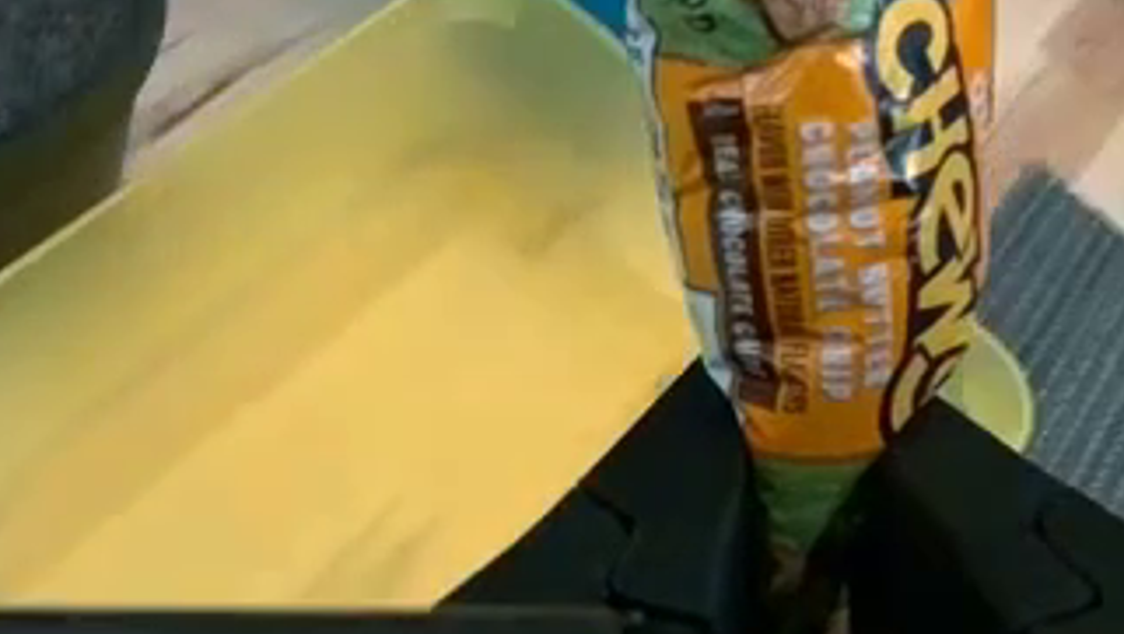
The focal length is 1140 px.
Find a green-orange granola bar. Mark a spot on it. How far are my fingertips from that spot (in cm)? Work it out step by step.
Where the fingertips would meet: pixel (795, 404), depth: about 11.0 cm
Green-orange granola bar: pixel (824, 89), depth: about 7.5 cm
Ahead = object depth - fingertip depth = 7.5 - 11.0 = -3.5 cm
Right of the fingertips: about -0.1 cm
Down from the fingertips: about -2.7 cm
Total distance = sqrt(ahead^2 + right^2 + down^2) = sqrt((-3.5)^2 + (-0.1)^2 + (-2.7)^2) = 4.4 cm
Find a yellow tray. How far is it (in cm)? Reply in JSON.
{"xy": [267, 408], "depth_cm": 28.7}
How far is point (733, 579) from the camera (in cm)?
6.7
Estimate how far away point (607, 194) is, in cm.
33.4
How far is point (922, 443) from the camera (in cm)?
8.2
